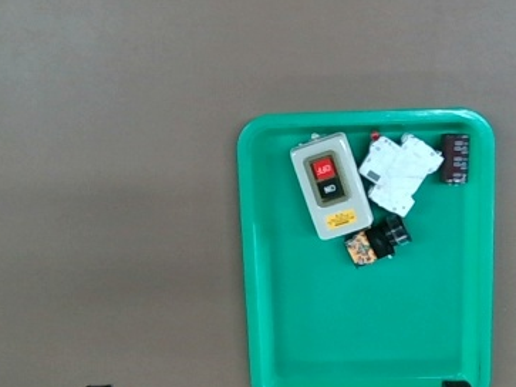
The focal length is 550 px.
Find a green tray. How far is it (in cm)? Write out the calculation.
Location: (283, 363)
Opposite edges: (243, 264), (493, 258)
Apparent size = √((493 - 243)² + (264 - 258)²) = 250 px
Physical size ≈ 26.7 cm
Distance = focal length × physical size / apparent size = 550 × 26.7 / 250 = 58.7 cm
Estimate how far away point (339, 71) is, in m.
0.578
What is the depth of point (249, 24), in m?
0.573
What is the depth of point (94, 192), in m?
0.609
